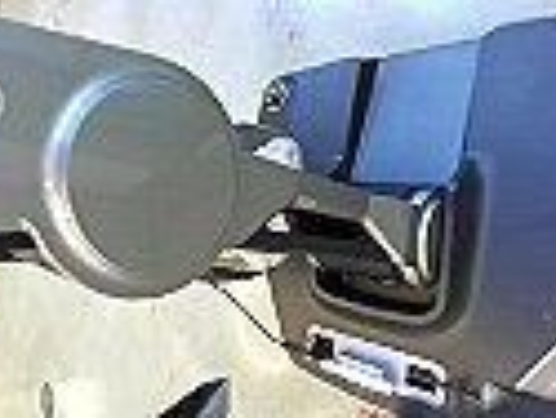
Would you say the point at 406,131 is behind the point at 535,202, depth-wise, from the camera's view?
Yep.
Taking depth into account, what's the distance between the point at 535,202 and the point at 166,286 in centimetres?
I'd say 43 centimetres.
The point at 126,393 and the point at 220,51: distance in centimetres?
About 133 centimetres.
